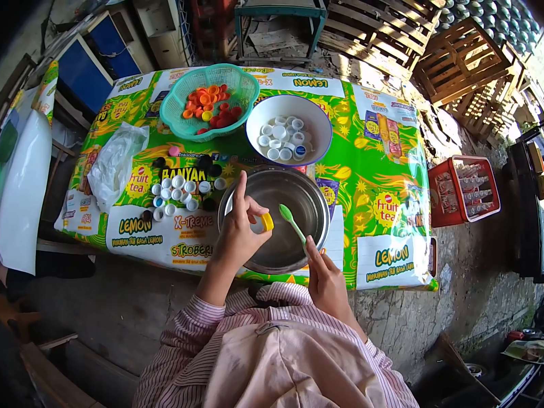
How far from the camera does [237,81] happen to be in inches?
21.09

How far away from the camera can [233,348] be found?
185 millimetres

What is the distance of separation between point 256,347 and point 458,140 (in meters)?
2.55

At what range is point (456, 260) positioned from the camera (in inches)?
50.73

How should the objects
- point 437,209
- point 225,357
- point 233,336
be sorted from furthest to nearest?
point 437,209 > point 233,336 > point 225,357

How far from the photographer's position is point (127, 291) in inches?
46.07

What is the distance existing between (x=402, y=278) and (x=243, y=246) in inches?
17.92

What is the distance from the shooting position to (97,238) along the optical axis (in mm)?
457

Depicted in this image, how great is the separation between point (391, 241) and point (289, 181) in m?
0.32

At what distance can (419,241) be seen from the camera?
0.49 metres

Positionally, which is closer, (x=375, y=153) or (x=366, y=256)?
(x=366, y=256)

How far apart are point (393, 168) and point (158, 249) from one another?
685mm

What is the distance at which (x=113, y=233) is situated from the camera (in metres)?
0.46

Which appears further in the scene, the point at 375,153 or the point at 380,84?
the point at 380,84

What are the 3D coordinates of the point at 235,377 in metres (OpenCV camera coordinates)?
(-0.038, 0.169, 0.152)

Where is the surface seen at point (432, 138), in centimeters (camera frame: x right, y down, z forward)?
(141.1, -60.8, 139.6)

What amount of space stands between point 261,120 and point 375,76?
1.83 metres

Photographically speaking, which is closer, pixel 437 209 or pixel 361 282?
pixel 361 282

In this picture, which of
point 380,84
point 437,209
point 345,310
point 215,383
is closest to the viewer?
point 215,383

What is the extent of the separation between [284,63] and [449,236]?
2.12 metres

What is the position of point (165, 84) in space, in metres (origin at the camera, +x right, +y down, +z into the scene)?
(-0.381, -0.427, 0.584)

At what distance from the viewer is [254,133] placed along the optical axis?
1.681 ft

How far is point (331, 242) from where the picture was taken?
48.3 centimetres
